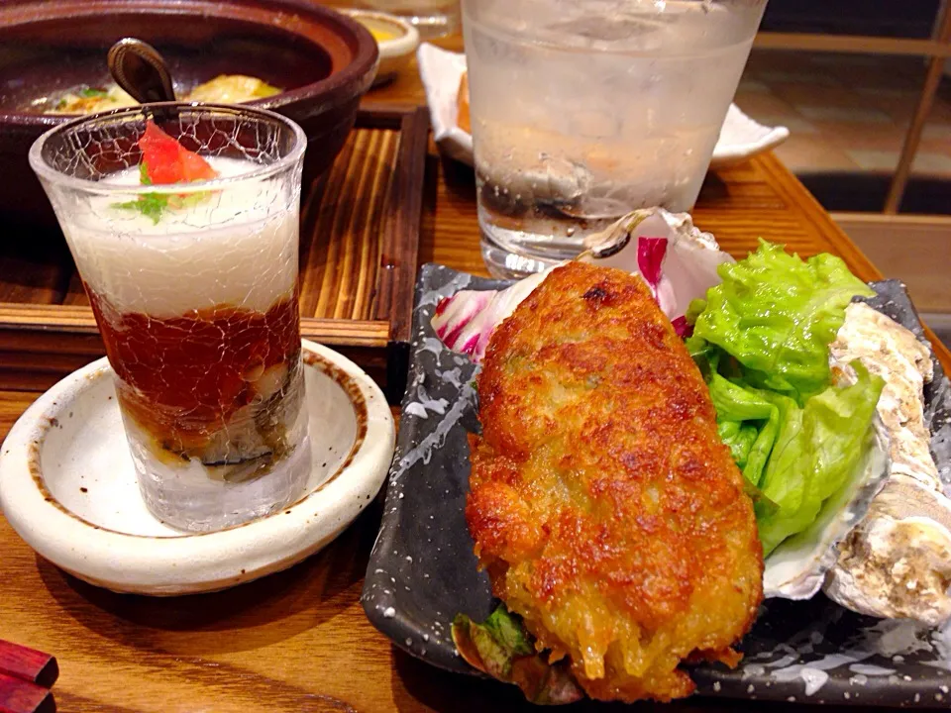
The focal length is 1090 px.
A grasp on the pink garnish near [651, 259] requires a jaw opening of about 0.7 cm.
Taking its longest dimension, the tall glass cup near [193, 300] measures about 8.8 cm.
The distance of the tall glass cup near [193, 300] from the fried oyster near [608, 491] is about 8.9 cm.
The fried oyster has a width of 5.1 cm.
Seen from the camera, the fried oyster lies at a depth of 20.5 cm.
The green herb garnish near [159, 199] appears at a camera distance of 20.7 cm.
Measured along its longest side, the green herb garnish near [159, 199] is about 1.8 cm.
